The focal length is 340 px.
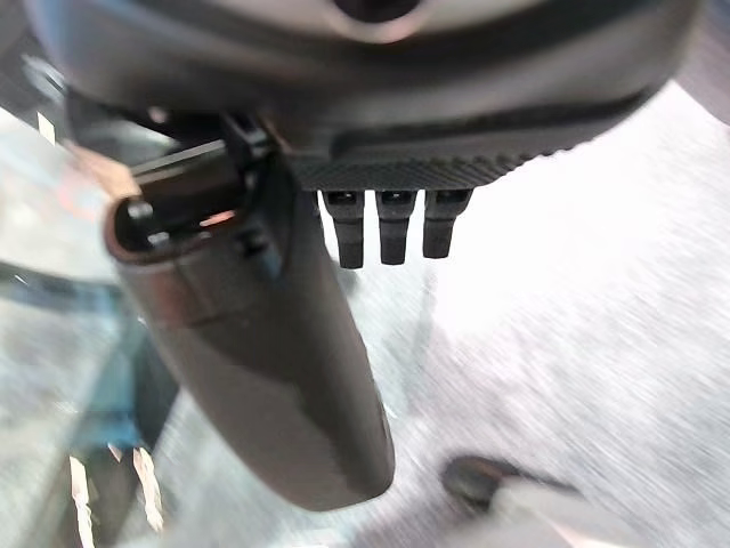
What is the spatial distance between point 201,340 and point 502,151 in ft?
0.21

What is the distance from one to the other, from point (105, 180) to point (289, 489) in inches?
3.23

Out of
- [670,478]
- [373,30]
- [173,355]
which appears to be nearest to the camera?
[373,30]

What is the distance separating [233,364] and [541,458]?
59.1cm

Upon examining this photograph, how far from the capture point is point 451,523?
1.695 feet

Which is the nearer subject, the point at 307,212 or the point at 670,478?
the point at 307,212

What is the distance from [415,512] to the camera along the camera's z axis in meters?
0.53

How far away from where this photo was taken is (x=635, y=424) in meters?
0.51

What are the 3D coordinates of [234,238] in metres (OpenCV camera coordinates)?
(-0.020, -0.007, 0.055)

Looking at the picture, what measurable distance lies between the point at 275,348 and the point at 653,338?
0.66 m

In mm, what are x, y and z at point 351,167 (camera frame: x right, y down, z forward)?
(-2, -23, 66)

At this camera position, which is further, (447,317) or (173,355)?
(447,317)

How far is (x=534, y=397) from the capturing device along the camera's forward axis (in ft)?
1.78

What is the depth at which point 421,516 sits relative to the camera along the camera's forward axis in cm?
52.9

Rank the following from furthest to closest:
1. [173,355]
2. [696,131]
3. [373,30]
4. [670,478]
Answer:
[696,131]
[670,478]
[173,355]
[373,30]

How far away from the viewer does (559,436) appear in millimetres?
520

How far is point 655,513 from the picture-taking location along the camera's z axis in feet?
1.54

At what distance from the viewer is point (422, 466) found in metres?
0.55

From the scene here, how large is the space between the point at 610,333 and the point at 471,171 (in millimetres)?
613

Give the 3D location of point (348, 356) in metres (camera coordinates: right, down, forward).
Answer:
(-0.003, 0.017, 0.082)

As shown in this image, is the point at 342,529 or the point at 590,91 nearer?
the point at 590,91

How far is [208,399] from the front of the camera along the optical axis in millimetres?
70

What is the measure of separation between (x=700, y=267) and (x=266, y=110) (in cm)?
74.7
